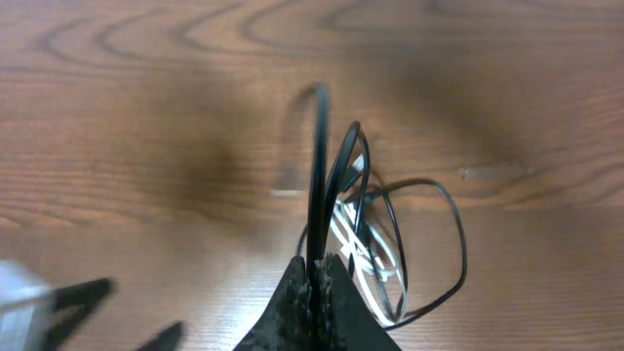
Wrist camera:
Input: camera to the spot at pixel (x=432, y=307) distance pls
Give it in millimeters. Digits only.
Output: 346
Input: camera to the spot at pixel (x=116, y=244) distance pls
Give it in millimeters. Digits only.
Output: 388
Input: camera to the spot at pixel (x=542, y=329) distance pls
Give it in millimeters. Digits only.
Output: 333
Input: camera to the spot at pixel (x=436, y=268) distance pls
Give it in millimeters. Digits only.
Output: 351
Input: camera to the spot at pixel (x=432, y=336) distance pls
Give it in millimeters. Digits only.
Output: 342
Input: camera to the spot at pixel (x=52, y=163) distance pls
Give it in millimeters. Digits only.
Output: 411
